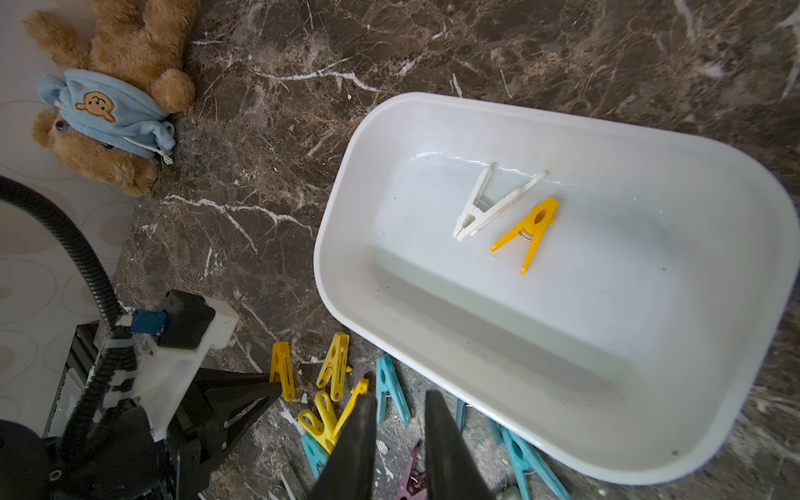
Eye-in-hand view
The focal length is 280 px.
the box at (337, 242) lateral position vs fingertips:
Left 2.0 inches.
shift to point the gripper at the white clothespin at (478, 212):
Right 2.4 inches, then up 0.5 inches.
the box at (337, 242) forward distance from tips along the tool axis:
5.8 inches.
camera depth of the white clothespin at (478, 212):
8.6 inches.
